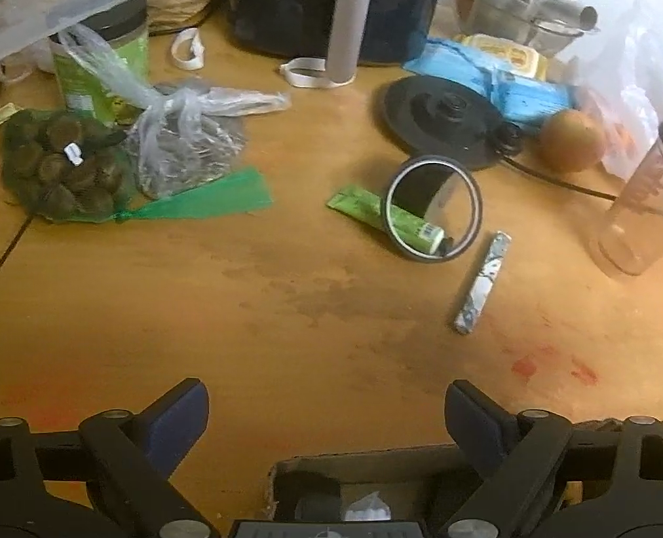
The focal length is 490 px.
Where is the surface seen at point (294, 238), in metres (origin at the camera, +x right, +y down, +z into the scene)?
(-0.030, -0.025, 0.398)

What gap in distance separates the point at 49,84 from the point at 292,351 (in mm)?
419

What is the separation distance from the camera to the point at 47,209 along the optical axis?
1.124ft

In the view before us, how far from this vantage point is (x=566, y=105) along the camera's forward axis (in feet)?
1.773

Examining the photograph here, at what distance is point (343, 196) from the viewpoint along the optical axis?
16.74 inches

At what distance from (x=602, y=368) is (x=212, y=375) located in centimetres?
32.6

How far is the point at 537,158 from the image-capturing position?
1.722 feet

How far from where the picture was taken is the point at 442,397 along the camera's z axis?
34.0 cm

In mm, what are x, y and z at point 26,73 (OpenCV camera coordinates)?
(-363, -236, 466)

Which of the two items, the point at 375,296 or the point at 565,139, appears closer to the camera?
the point at 375,296

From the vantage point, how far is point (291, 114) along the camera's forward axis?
48.9cm

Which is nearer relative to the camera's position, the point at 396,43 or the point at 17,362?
the point at 17,362

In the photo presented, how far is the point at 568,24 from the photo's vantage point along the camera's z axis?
0.502 meters

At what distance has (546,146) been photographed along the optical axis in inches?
19.90

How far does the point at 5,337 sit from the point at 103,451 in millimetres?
297

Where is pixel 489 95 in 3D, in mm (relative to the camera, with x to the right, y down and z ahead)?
(192, -211, 546)

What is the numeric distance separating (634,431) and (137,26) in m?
0.453

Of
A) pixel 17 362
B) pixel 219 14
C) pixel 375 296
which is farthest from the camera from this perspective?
pixel 219 14

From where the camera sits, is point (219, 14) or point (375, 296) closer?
point (375, 296)

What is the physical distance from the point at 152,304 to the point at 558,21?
22.75 inches

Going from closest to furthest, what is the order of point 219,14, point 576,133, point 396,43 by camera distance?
point 576,133
point 396,43
point 219,14

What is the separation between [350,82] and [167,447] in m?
0.511

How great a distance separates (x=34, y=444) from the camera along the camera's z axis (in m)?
0.081
